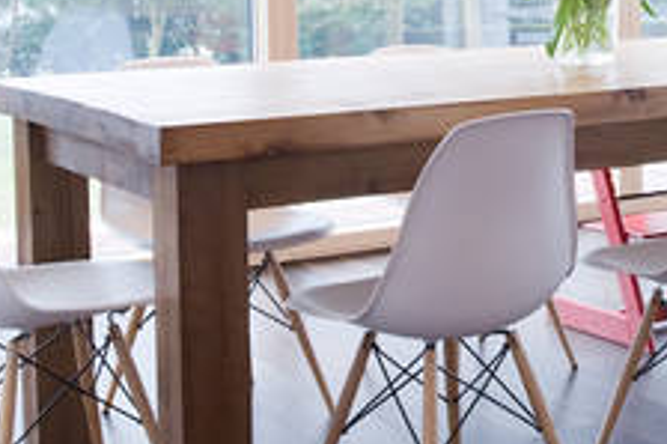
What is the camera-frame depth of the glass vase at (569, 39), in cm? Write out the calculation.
Edge pixels: (581, 6), (581, 74)
True size across the line of sight ~ 15.5 cm
Size in pixels = 74 - 6 = 68 px
Focal length ~ 1620 px
Distance = focal length * true size / size in pixels = 1620 * 15.5 / 68 = 369.3 cm
